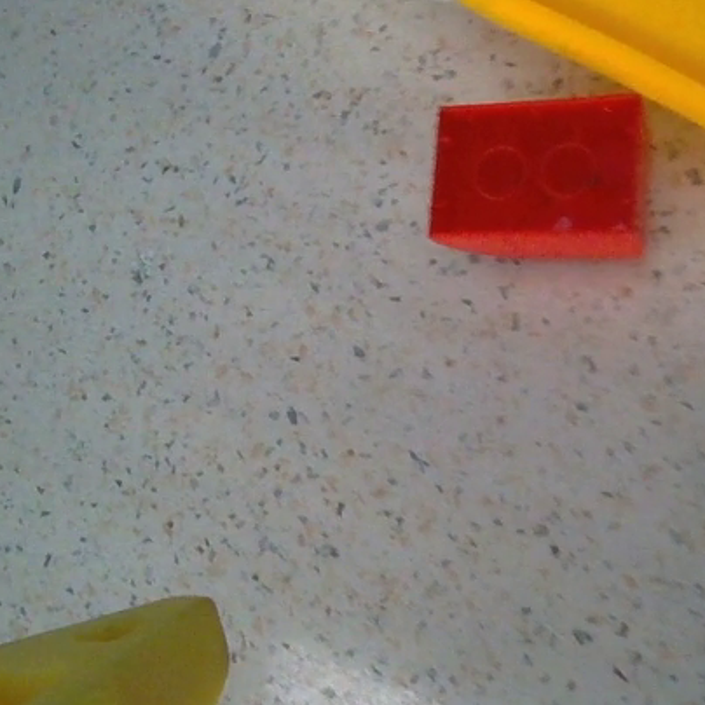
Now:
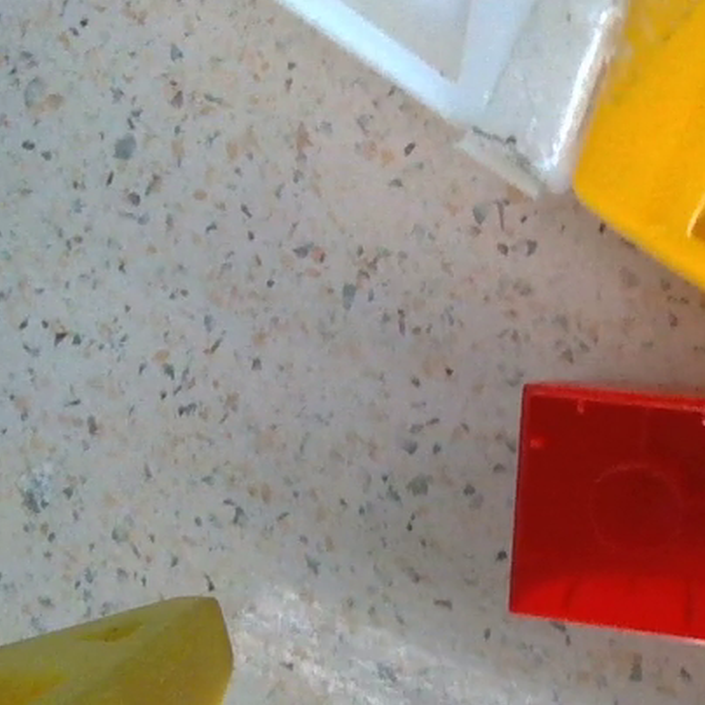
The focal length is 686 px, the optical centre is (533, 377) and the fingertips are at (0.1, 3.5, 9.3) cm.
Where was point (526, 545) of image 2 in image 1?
[442, 198]
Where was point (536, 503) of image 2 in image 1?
[447, 176]
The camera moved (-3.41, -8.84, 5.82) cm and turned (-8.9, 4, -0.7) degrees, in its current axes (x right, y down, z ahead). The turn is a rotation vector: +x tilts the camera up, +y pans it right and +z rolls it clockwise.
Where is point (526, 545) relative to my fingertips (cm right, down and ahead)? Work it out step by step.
In image 1: (442, 198)
Lens distortion: small
Corrected for the turn = (442, 198) rotated by (8.9, -4, 0.7) degrees = (389, 74)
Shift in y = 74 - 545 = -471 px
Pixels from centre = 74 - 377 = -303 px
Depth = (focal length × move down - pixels from centre × move ahead) / shift = (686 × (-8.84) - (-303) × 5.82) / (-471) = (-6064.24 - (-1763.46)) / (-471) = -4300.78 / (-471) = 9.1 cm
Right of the camera = (x - centre x) × depth / focal length = (526 - 533) × 9.1 / 686 = -0.1 cm
Down from the camera = (y - centre y) × depth / focal length = (545 - 377) × 9.1 / 686 = 2.2 cm
From the fingertips = (right, down, depth) - fingertips = (-0.1, 2.2, 9.1) - (0.1, 3.5, 9.3) = (-0.2, -1.3, -0.2) cm
Is that point where the fingertips would close? maybe
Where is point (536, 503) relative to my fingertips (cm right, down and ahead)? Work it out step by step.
In image 1: (447, 176)
Lens distortion: small
Corrected for the turn = (447, 176) rotated by (8.9, -4, 0.7) degrees = (394, 49)
Shift in y = 49 - 503 = -454 px
Pixels from centre = 49 - 377 = -328 px
Depth = (focal length × move down - pixels from centre × move ahead) / shift = (686 × (-8.84) - (-328) × 5.82) / (-454) = (-6064.24 - (-1908.96)) / (-454) = -4155.28 / (-454) = 9.2 cm
Right of the camera = (x - centre x) × depth / focal length = (536 - 533) × 9.2 / 686 = 0.0 cm
Down from the camera = (y - centre y) × depth / focal length = (503 - 377) × 9.2 / 686 = 1.7 cm
From the fingertips = (right, down, depth) - fingertips = (0.0, 1.7, 9.2) - (0.1, 3.5, 9.3) = (-0.1, -1.8, -0.1) cm
Is that point where the fingertips would close? maybe
